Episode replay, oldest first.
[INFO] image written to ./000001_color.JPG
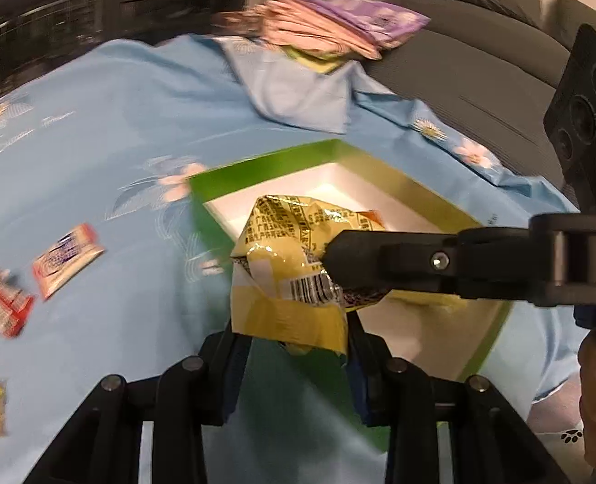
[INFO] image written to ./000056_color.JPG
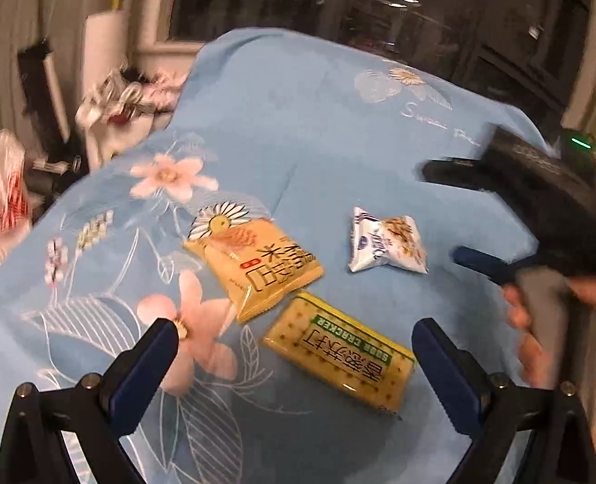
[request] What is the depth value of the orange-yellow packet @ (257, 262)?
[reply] 7.8 inches
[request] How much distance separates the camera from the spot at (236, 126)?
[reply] 16.7 inches
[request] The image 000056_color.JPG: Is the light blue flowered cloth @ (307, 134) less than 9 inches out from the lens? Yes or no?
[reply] no
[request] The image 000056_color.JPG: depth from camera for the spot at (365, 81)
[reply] 16.7 inches
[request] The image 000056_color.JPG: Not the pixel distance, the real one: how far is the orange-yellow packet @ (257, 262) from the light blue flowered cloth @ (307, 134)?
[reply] 12.0 inches
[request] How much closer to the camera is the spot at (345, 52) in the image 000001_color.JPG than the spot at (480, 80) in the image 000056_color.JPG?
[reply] 12.5 inches
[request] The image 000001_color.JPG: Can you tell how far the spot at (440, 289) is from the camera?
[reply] 2.7 inches
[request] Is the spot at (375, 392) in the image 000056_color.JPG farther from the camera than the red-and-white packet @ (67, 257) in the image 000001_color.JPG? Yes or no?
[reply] no
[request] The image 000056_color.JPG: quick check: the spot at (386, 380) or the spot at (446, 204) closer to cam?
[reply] the spot at (386, 380)
